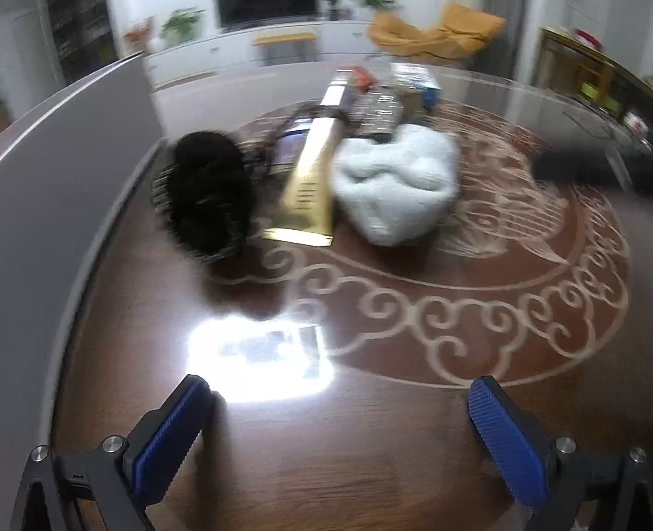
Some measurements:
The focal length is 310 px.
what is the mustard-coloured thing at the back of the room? it looks like a lounge chair.
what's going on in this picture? a gripper with blue pads is over a shiny brown table with a cluster of small items on it, in a room with a mustard-coloured chair at the back.
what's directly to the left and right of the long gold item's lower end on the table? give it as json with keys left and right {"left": "dark fuzzy round object", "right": "pale bunched-up cloth-like object"}
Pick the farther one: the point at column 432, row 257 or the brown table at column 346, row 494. point at column 432, row 257
